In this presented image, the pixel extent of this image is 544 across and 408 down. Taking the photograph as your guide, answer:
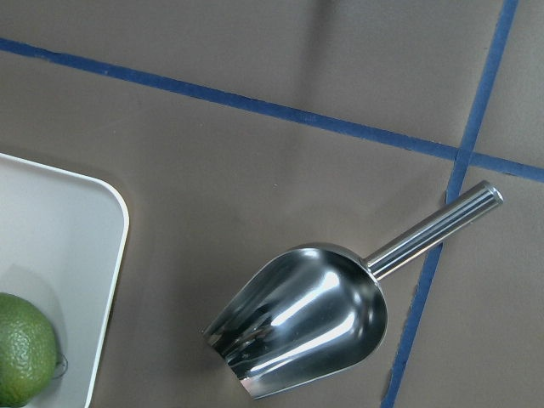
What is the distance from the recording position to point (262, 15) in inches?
11.87

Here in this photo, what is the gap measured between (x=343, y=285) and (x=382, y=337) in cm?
4.4

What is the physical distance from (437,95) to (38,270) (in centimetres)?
35.3

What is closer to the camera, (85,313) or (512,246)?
(512,246)

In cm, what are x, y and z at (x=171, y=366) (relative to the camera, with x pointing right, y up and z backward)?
(-8.7, -14.0, -33.5)

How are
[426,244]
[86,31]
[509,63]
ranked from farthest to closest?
[86,31] → [509,63] → [426,244]

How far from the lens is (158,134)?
1.041ft

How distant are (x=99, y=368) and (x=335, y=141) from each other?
27.9cm

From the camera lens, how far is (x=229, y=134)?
312 mm

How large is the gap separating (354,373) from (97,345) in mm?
217

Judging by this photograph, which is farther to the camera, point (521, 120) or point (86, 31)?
point (86, 31)

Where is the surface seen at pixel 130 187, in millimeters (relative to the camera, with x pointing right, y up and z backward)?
(-117, 13, -323)

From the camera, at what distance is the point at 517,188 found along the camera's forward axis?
29.7 centimetres

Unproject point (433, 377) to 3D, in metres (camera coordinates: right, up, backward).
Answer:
(0.129, -0.141, -0.316)

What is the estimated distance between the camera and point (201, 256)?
32.4 cm

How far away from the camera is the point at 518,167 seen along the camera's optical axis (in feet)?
0.968

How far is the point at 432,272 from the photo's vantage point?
1.011 feet

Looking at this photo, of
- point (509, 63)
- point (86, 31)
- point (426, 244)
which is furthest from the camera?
point (86, 31)

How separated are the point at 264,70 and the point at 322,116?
0.188 ft

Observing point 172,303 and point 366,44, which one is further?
point 172,303

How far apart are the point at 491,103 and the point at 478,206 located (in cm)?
9.6

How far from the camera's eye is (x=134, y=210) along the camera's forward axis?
325 millimetres

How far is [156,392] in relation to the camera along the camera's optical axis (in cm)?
33.9
